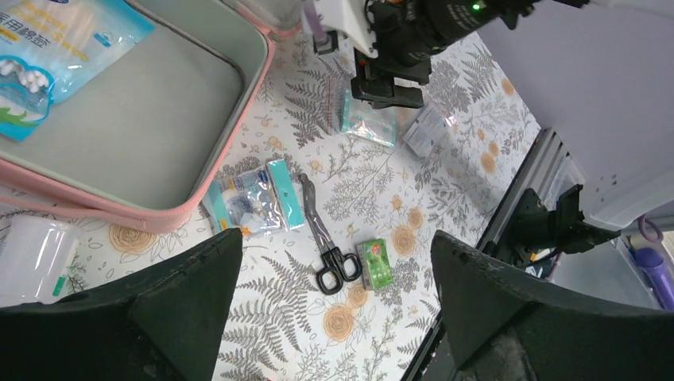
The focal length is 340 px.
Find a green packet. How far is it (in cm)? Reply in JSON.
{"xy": [377, 274], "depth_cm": 42.2}
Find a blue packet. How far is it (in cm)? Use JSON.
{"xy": [66, 37], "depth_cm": 30.6}
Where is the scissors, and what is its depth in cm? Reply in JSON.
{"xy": [333, 258], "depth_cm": 41.0}
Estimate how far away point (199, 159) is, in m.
0.356
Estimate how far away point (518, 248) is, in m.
0.585
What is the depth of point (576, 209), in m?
0.493
